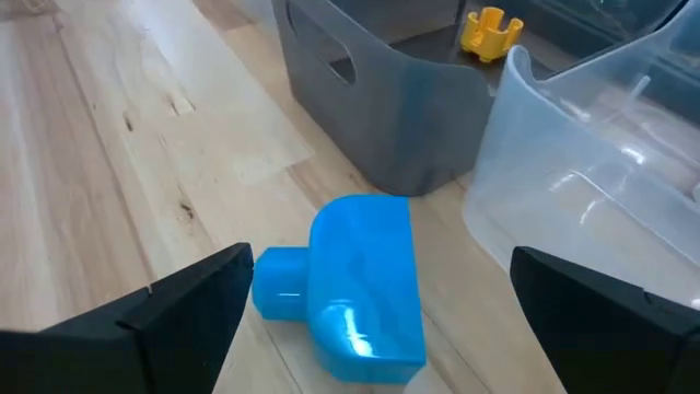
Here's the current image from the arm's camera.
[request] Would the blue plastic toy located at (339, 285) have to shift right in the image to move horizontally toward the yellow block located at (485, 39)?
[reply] yes
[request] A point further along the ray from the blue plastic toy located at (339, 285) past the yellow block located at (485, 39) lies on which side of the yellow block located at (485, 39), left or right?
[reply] right
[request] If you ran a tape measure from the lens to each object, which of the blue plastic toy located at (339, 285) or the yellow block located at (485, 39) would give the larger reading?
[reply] the yellow block
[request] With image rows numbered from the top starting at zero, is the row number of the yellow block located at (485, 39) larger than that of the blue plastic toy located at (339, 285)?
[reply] no
